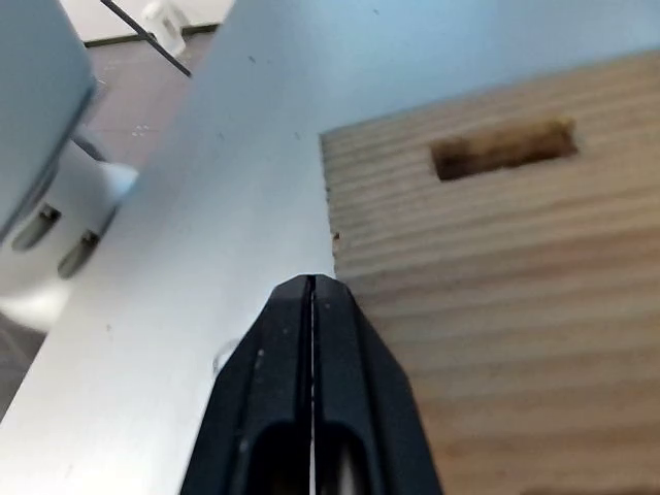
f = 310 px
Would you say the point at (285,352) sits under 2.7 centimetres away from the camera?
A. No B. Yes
A
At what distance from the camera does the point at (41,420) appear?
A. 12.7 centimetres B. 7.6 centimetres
A
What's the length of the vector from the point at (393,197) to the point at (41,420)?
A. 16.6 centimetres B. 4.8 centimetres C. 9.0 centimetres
A
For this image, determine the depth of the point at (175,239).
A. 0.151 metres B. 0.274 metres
A
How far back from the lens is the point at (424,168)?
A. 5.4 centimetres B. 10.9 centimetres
B
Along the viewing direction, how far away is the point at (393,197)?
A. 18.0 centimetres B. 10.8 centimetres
B
